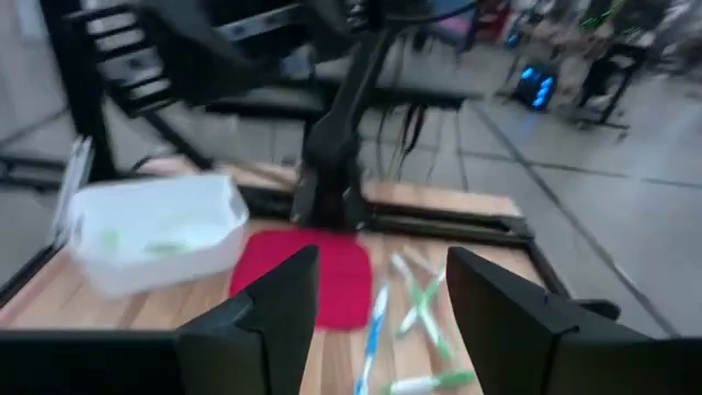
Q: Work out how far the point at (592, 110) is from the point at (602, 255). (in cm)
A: 289.2 centimeters or so.
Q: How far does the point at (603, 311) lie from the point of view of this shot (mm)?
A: The depth is 515 millimeters.
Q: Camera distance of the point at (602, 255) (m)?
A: Roughly 2.149 meters from the viewpoint.
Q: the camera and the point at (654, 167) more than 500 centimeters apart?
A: no
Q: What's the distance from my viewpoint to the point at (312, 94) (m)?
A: Looks like 0.956 meters.
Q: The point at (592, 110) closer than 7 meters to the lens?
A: yes
